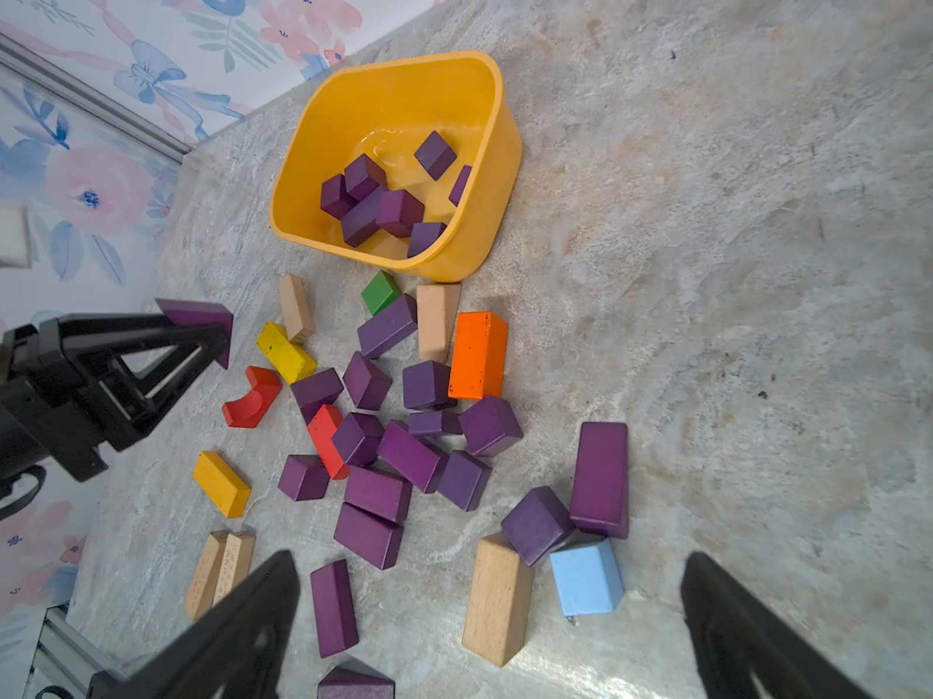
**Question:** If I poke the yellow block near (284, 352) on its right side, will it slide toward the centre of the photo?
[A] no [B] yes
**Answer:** [A]

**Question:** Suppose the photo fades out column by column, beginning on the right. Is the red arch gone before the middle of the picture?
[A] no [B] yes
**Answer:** [A]

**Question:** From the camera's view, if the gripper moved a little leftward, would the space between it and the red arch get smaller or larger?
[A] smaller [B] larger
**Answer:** [A]

